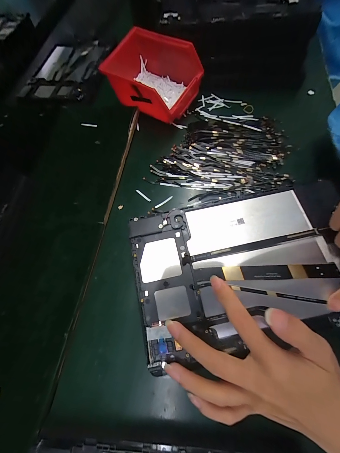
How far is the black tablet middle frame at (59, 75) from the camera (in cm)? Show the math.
Edges: (18, 96), (110, 45)
True span ≈ 23.5 cm
Span in the image = √((110 - 18)² + (96 - 45)²) = 105 px
Focal length ≈ 190 px
Distance = focal length × true span / span in the image = 190 × 23.5 / 105 = 42.5 cm
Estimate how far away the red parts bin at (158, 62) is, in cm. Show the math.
Edges: (108, 56), (197, 94)
True span ≈ 16.8 cm
Span in the image = √((197 - 108)² + (94 - 56)²) = 97 px
Distance = focal length × true span / span in the image = 190 × 16.8 / 97 = 32.9 cm
